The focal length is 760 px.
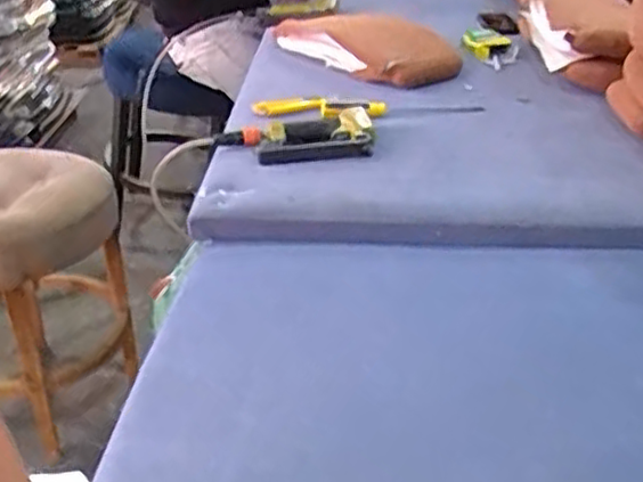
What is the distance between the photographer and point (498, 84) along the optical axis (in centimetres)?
157.3

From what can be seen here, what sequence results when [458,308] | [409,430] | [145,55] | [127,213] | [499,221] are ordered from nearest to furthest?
[409,430]
[458,308]
[499,221]
[145,55]
[127,213]

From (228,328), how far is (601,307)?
1.457 ft

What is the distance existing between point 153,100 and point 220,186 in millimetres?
1292

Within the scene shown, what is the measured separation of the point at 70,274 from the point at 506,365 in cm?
138.3

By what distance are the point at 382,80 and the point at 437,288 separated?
0.674m

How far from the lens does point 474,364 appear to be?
2.806ft

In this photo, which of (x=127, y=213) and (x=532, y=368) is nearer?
(x=532, y=368)

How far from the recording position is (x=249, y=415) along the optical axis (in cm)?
78.1

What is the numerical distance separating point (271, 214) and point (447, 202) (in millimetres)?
256

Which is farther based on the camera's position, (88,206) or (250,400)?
(88,206)

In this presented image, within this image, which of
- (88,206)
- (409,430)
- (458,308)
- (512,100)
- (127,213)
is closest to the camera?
(409,430)

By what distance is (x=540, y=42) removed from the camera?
160.3 centimetres

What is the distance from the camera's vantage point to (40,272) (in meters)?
1.561

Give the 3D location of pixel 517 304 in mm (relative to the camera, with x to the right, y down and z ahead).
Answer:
(236, 77, 927)

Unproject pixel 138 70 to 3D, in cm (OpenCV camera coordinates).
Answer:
(-55.0, -51.3, 230.1)

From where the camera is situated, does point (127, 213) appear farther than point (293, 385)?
Yes

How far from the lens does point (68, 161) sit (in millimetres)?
1705

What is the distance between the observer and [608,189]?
1.111 metres

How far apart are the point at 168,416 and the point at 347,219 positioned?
16.52 inches

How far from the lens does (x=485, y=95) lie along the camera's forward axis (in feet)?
4.934

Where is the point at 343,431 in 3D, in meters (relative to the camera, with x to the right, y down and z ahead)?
(0.023, 0.193, 0.772)

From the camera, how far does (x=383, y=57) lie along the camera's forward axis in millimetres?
1575
